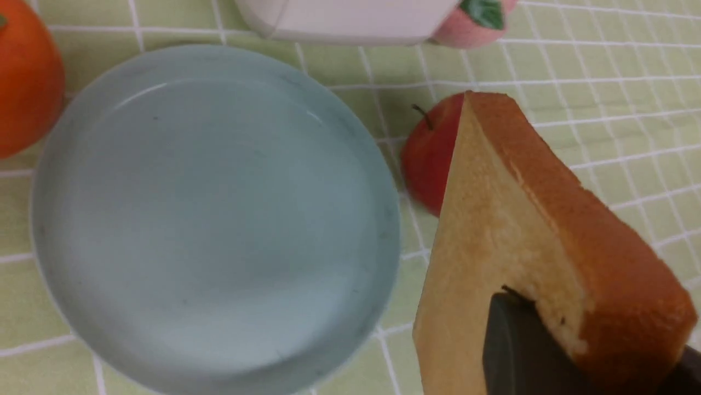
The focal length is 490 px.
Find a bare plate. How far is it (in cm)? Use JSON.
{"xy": [208, 208], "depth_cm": 25.5}
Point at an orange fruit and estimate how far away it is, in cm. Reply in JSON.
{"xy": [24, 77], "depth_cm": 18.8}
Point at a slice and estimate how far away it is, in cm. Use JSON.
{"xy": [509, 236], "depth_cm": 11.6}
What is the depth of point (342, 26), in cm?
27.8
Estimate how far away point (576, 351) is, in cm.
8.5
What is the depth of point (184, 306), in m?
0.24
